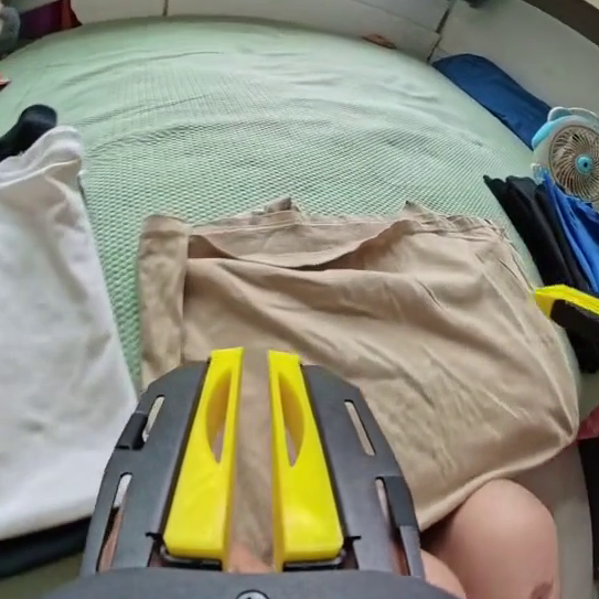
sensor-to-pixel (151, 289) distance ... 26 cm
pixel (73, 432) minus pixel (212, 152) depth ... -23 cm
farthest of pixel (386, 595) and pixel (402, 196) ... pixel (402, 196)
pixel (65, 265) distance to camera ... 19 cm
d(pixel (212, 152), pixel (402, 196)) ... 28 cm
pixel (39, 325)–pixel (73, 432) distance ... 8 cm
